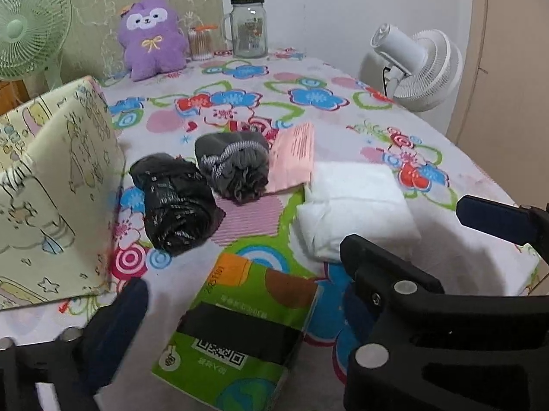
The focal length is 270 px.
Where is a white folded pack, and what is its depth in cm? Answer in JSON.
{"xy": [356, 203], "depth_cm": 15.3}
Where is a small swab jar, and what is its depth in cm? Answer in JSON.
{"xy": [200, 42], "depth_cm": 51.4}
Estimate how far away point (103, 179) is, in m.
0.175
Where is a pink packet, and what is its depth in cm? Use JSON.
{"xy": [291, 155], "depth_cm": 20.8}
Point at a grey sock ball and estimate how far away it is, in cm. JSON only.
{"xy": [236, 166], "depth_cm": 18.3}
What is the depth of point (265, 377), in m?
0.090
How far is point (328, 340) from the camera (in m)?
0.121
